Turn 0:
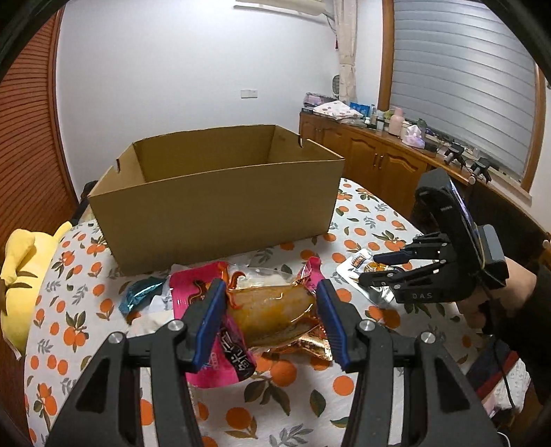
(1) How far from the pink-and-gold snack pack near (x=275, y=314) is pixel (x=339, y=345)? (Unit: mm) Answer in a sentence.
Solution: The estimated distance from the pink-and-gold snack pack near (x=275, y=314) to pixel (x=339, y=345) is 44 mm.
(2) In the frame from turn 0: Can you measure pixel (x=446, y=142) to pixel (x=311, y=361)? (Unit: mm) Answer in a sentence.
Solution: The straight-line distance between pixel (x=446, y=142) and pixel (x=311, y=361) is 1743 mm.
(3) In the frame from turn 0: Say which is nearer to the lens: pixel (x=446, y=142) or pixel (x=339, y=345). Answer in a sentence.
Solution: Out of pixel (x=446, y=142) and pixel (x=339, y=345), closest to the camera is pixel (x=339, y=345).
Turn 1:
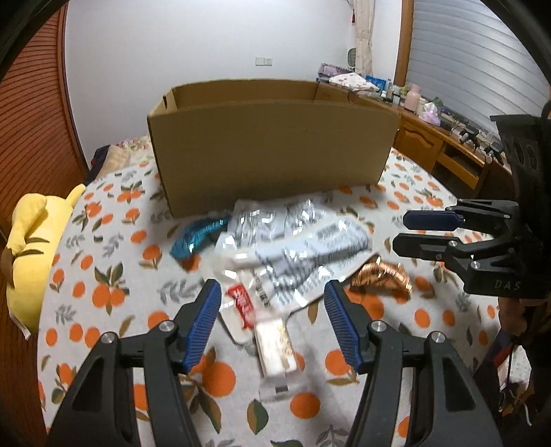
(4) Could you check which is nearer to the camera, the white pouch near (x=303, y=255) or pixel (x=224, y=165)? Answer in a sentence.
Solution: Between the white pouch near (x=303, y=255) and pixel (x=224, y=165), the one more in the foreground is the white pouch near (x=303, y=255).
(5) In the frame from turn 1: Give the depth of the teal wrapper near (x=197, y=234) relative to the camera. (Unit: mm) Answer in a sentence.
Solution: The distance from the camera to the teal wrapper near (x=197, y=234) is 193 mm.
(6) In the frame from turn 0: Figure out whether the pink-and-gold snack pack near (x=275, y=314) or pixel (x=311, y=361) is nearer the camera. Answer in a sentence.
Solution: Between pixel (x=311, y=361) and the pink-and-gold snack pack near (x=275, y=314), the one more in the foreground is the pink-and-gold snack pack near (x=275, y=314).
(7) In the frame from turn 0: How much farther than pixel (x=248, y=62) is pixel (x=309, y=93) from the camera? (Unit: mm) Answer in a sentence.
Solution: The distance from the camera to pixel (x=309, y=93) minus the distance to pixel (x=248, y=62) comes out to 344 mm.
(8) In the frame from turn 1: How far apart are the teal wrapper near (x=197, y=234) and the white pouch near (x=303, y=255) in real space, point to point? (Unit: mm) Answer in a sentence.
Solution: The real-world distance between the teal wrapper near (x=197, y=234) and the white pouch near (x=303, y=255) is approximately 100 mm.
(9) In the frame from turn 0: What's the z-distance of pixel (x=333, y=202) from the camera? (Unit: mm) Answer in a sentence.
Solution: Pixel (x=333, y=202) sits 292 mm from the camera.
